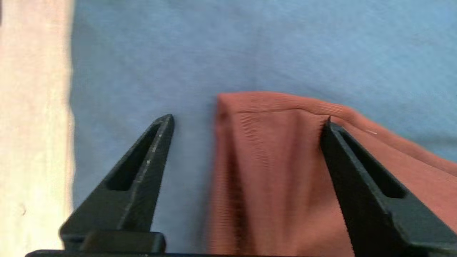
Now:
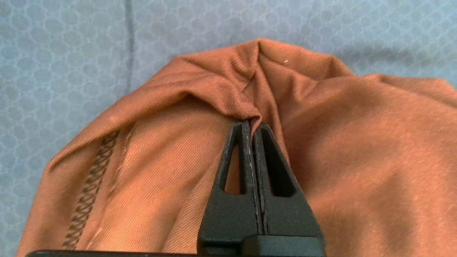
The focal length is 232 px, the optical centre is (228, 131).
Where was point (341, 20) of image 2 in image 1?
[415, 113]
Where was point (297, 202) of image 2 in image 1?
on the gripper
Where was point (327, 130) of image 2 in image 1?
hidden
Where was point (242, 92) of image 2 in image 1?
hidden
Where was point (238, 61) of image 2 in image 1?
hidden
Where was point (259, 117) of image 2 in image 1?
hidden
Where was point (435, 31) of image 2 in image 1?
out of view
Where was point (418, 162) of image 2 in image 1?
out of view
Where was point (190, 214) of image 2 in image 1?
out of view
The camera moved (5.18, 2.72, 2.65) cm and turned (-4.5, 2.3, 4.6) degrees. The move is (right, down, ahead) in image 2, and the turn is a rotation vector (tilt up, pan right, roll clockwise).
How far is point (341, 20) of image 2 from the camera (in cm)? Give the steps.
Match in image 1: (415, 113)
Lens distortion: small
With the camera's turn undone = (415, 113) rotated by (4.5, -2.3, -4.6) degrees = (399, 81)
Disparity in y = 81 - 20 = 61 px
Pixels from centre = 81 - 131 = -50 px
Depth = (focal length · move down - pixels from centre · move ahead) / disparity = (232 · 2.72 - (-50) · 2.65) / 61 = (631.04 - (-132.5)) / 61 = 763.54 / 61 = 12.5 cm
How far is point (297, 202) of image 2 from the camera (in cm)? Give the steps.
Match in image 1: it moves with the camera, so can't triangulate
Depth by eye ≈ 7.9 cm
